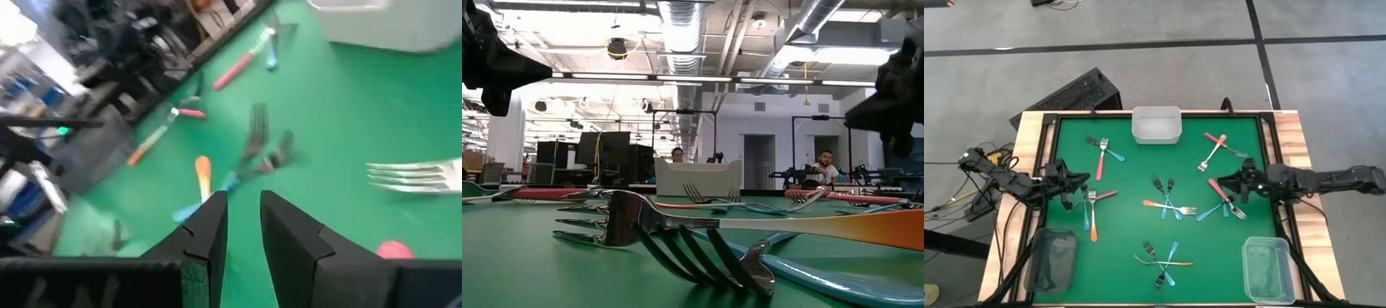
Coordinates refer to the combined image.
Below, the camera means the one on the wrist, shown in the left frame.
the fork at (423, 175) forward distance from tips along the tool axis ... 8.5 cm
end effector lateral offset to the fork at (423, 175) ... Right 13.9 cm
